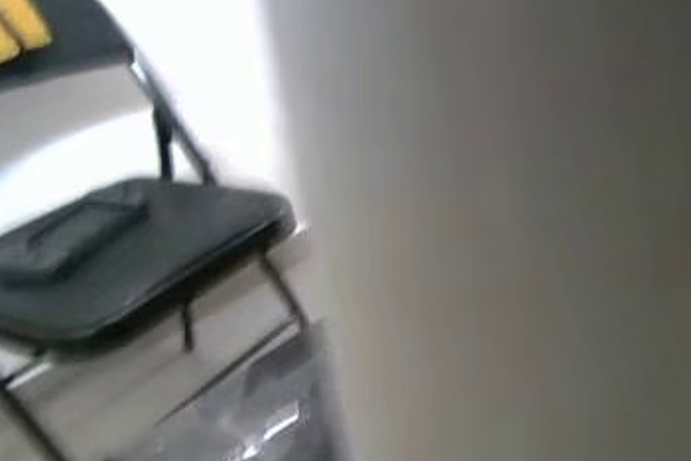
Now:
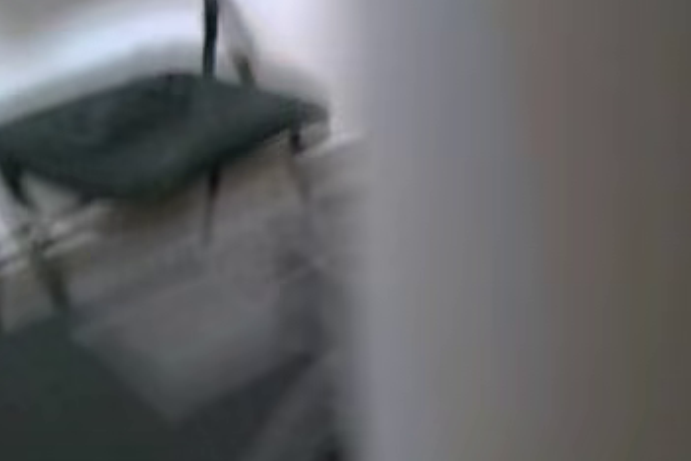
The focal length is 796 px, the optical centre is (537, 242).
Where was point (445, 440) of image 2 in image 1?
out of view
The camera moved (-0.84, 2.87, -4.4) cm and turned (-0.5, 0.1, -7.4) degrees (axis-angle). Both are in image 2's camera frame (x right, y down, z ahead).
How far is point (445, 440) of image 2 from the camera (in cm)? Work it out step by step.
In image 1: out of view, so can't triangulate
Depth by eye: about 6.5 cm
